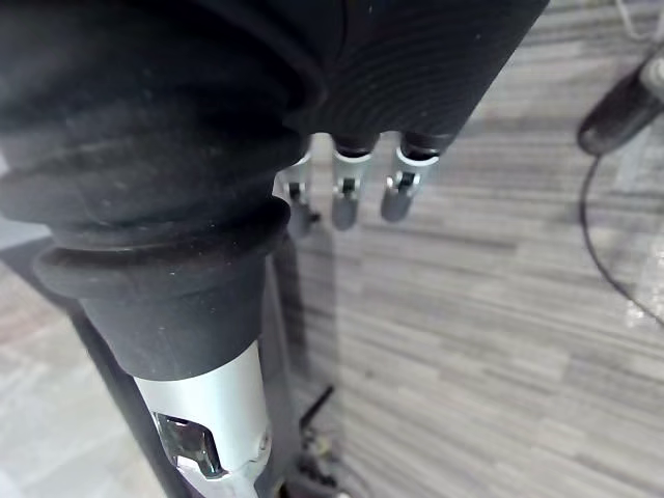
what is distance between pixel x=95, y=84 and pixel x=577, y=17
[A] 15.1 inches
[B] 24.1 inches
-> B
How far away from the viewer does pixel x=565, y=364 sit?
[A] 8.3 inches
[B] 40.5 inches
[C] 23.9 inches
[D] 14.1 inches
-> C
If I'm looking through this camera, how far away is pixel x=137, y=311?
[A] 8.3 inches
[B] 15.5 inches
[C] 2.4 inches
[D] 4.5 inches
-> C
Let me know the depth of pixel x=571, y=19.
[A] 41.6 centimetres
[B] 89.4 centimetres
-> A
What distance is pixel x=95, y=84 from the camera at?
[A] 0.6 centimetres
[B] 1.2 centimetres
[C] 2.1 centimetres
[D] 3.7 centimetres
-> D
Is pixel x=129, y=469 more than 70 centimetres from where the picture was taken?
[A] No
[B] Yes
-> A
